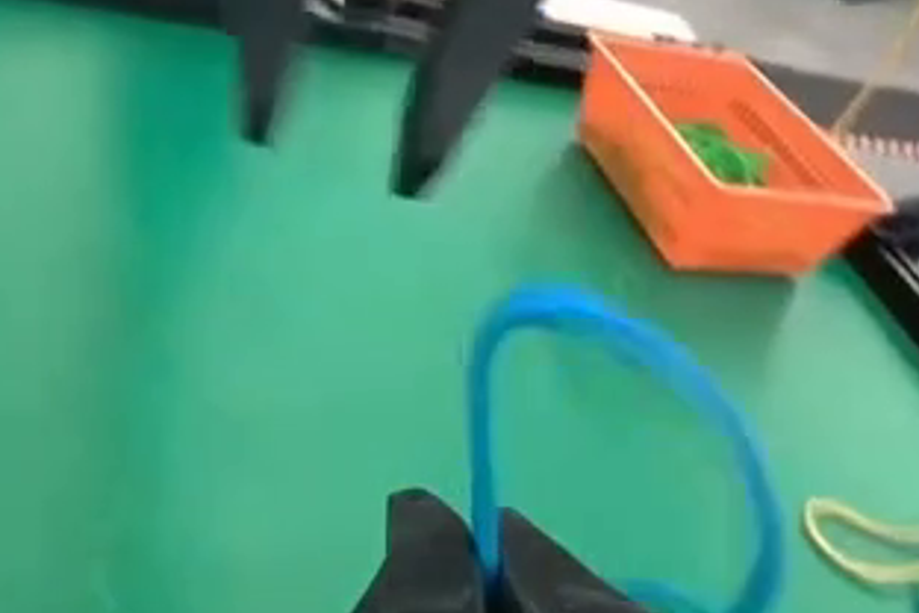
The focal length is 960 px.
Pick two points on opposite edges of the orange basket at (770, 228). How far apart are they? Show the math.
Physical span ≈ 16.9 cm
Opposite edges: (589, 41), (814, 266)
Span in pixels = sqrt((814 - 589)^2 + (266 - 41)^2) = 318 px
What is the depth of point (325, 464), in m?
0.324
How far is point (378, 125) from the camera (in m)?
0.506
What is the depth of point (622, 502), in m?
0.351
